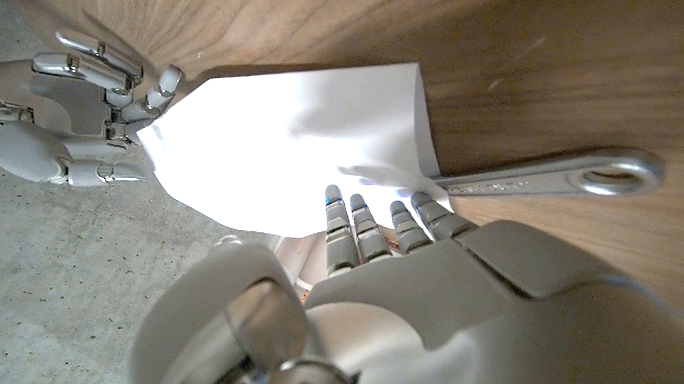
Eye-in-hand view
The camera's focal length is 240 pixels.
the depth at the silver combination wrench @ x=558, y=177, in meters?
0.10 m

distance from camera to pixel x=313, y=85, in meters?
0.13 m

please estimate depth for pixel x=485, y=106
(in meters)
0.09 m

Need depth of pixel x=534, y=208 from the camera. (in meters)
0.14 m

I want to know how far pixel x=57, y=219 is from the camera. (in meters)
0.55 m

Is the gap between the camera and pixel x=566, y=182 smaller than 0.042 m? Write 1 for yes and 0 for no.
0

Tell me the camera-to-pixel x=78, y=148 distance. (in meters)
0.24 m

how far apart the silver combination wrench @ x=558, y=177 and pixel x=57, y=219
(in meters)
0.89 m

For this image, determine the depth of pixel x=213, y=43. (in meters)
0.15 m

